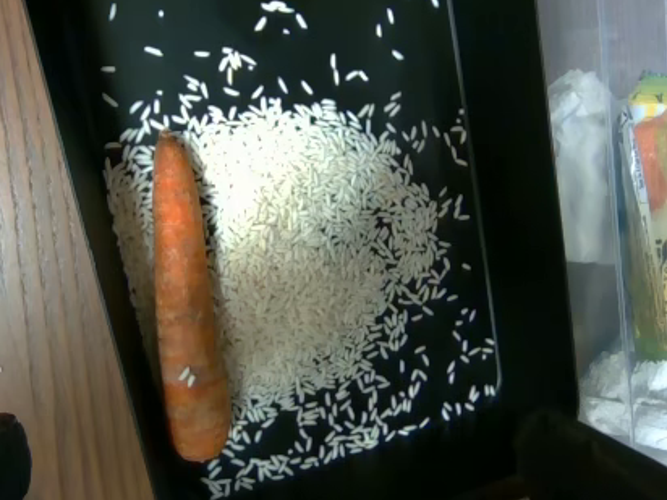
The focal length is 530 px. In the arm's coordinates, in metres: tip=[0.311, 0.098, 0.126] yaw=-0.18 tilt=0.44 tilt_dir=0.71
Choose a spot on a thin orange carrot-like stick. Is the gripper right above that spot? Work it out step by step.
Thin orange carrot-like stick: pixel (186, 305)
Going straight down, the gripper lands at: (183, 308)
Gap right in the image ≈ 0.001 m
Gap up in the image ≈ 0.000 m
Image right, in the arm's axes = (cos(yaw), sin(yaw)) = (cos(-0.18), sin(-0.18)) = (0.984, -0.179)
Image up, in the arm's axes = (-sin(yaw), cos(yaw)) = (0.179, 0.984)
Move = gap right × image right + gap up × image up = 0.001 × (0.984, -0.179) + 0.000 × (0.179, 0.984) = (0.001, 0.000) m
Target = tip + move = (0.311, 0.098) + (0.001, 0.000) = (0.312, 0.098) m
Distance to move = √(0.001² + 0.000²) = 0.001 m
Lined up (within 0.02 m)? 0.001 < 0.02, so yes
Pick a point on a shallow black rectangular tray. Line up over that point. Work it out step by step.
Shallow black rectangular tray: pixel (501, 254)
Going straight down, the gripper lands at: (183, 308)
Gap right in the image ≈ 0.154 m
Gap up in the image ≈ 0.016 m
Image right, in the arm's axes = (cos(yaw), sin(yaw)) = (cos(-0.18), sin(-0.18)) = (0.984, -0.179)
Image up, in the arm's axes = (-sin(yaw), cos(yaw)) = (0.179, 0.984)
Move = gap right × image right + gap up × image up = 0.154 × (0.984, -0.179) + 0.016 × (0.179, 0.984) = (0.154, -0.012) m
Target = tip + move = (0.311, 0.098) + (0.154, -0.012) = (0.465, 0.086) m
Distance to move = √(0.154² + (-0.012)²) = 0.154 m
Lined up to begin with (within 0.02 m)? 0.154 ≥ 0.02, so no
